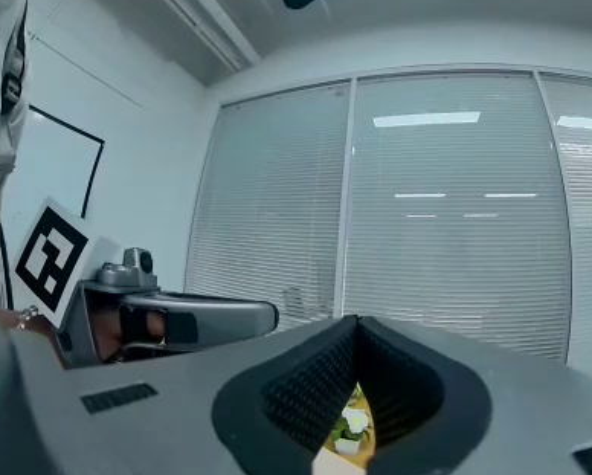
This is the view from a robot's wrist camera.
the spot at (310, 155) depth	126.0 centimeters.
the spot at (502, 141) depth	75.4 centimeters.
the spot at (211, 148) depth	168.4 centimeters.
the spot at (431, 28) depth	94.3 centimeters.
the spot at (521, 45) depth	64.7 centimeters.
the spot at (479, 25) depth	77.6 centimeters.
